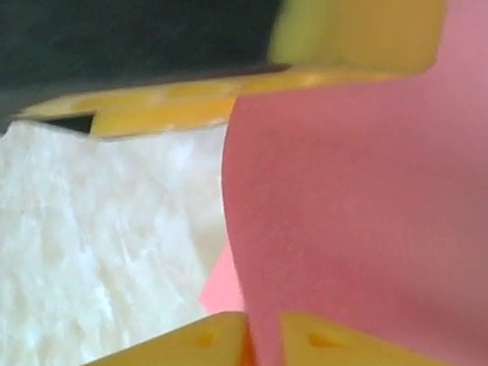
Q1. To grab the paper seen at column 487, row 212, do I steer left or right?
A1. Right

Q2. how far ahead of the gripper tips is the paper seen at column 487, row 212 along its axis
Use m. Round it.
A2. 0.03 m

